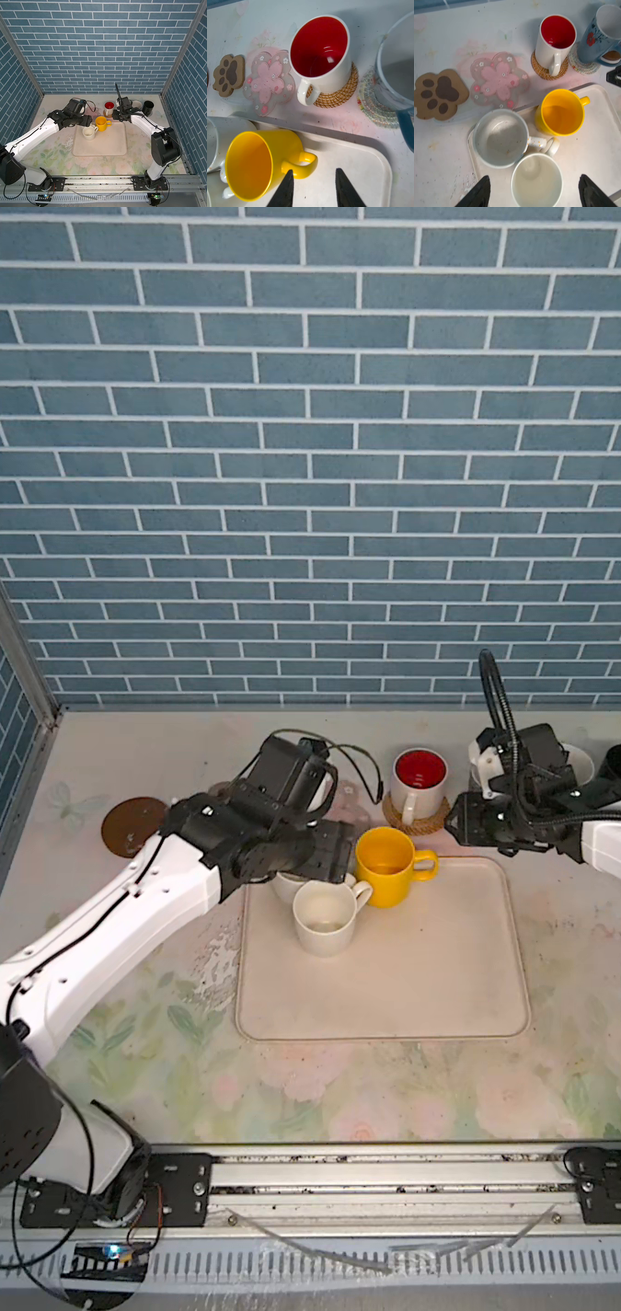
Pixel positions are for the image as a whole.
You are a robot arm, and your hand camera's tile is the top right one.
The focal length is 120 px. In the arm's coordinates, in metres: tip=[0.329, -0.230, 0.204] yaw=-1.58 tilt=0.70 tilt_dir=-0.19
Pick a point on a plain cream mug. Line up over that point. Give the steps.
Plain cream mug: pixel (536, 181)
Where the gripper would land: (525, 156)
Offset right in the image ≈ 0.031 m
Offset up in the image ≈ -0.058 m
Image right, in the arm's axes = (cos(yaw), sin(yaw)) = (cos(-1.58), sin(-1.58)) = (-0.009, -1.000)
Image up, in the arm's axes = (-sin(yaw), cos(yaw)) = (1.000, -0.009)
Move = offset right × image right + offset up × image up = 0.031 × (-0.009, -1.000) + (-0.058) × (1.000, -0.009) = (-0.058, -0.030) m
Target = tip + move = (0.329, -0.230) + (-0.058, -0.030) = (0.271, -0.260) m
Length of the move = √((-0.058)² + (-0.030)²) = 0.065 m
Lined up already (within 0.02 m)? 0.065 ≥ 0.02, so no
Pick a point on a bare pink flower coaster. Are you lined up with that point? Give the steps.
Bare pink flower coaster: pixel (499, 80)
Where the gripper would land: (525, 156)
Offset right in the image ≈ -0.065 m
Offset up in the image ≈ 0.163 m
Image right, in the arm's axes = (cos(yaw), sin(yaw)) = (cos(-1.58), sin(-1.58)) = (-0.009, -1.000)
Image up, in the arm's axes = (-sin(yaw), cos(yaw)) = (1.000, -0.009)
Move = offset right × image right + offset up × image up = -0.065 × (-0.009, -1.000) + 0.163 × (1.000, -0.009) = (0.164, 0.064) m
Target = tip + move = (0.329, -0.230) + (0.164, 0.064) = (0.493, -0.166) m
Length of the move = √(0.164² + 0.064²) = 0.176 m
Lined up (within 0.02 m)? 0.176 ≥ 0.02, so no
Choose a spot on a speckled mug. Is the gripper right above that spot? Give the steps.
Speckled mug: pixel (500, 137)
Where the gripper would land: (525, 156)
Offset right in the image ≈ -0.052 m
Offset up in the image ≈ 0.027 m
Image right, in the arm's axes = (cos(yaw), sin(yaw)) = (cos(-1.58), sin(-1.58)) = (-0.009, -1.000)
Image up, in the arm's axes = (-sin(yaw), cos(yaw)) = (1.000, -0.009)
Move = offset right × image right + offset up × image up = -0.052 × (-0.009, -1.000) + 0.027 × (1.000, -0.009) = (0.027, 0.052) m
Target = tip + move = (0.329, -0.230) + (0.027, 0.052) = (0.356, -0.178) m
Length of the move = √(0.027² + 0.052²) = 0.059 m
Lined up (within 0.02 m)? 0.059 ≥ 0.02, so no
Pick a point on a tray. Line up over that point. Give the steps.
Tray: pixel (605, 143)
Where the gripper would land: (525, 156)
Offset right in the image ≈ 0.220 m
Offset up in the image ≈ 0.013 m
Image right, in the arm's axes = (cos(yaw), sin(yaw)) = (cos(-1.58), sin(-1.58)) = (-0.009, -1.000)
Image up, in the arm's axes = (-sin(yaw), cos(yaw)) = (1.000, -0.009)
Move = offset right × image right + offset up × image up = 0.220 × (-0.009, -1.000) + 0.013 × (1.000, -0.009) = (0.011, -0.220) m
Target = tip + move = (0.329, -0.230) + (0.011, -0.220) = (0.340, -0.450) m
Length of the move = √(0.011² + (-0.220)²) = 0.220 m
Lined up already (within 0.02 m)? 0.220 ≥ 0.02, so no
